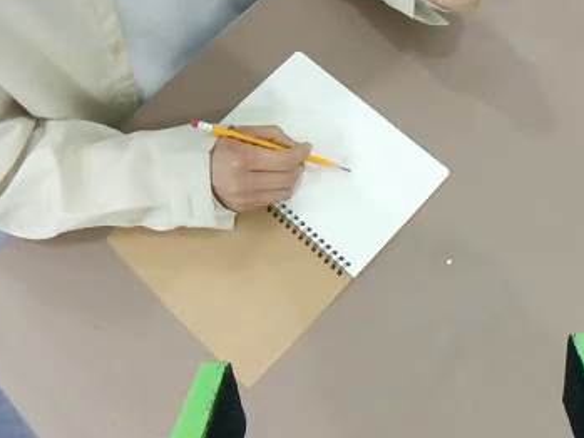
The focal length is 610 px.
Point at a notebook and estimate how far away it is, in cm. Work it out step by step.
Pixel: (298, 208)
Endpoints: (175, 316), (375, 111)
Size in the image = √((375 − 175)² + (316 − 111)²) = 286 px
True size ≈ 28.1 cm
Distance = focal length × true size / size in the image = 610 × 28.1 / 286 = 59.9 cm
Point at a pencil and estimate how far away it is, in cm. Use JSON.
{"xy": [268, 144], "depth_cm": 52.9}
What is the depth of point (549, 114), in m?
0.601
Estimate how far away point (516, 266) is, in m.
0.552
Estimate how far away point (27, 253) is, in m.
0.573
